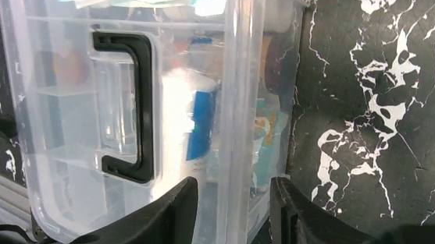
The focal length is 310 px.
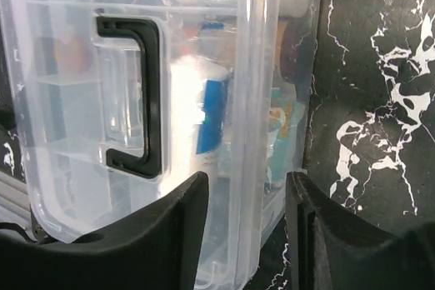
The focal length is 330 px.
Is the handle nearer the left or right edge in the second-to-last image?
left
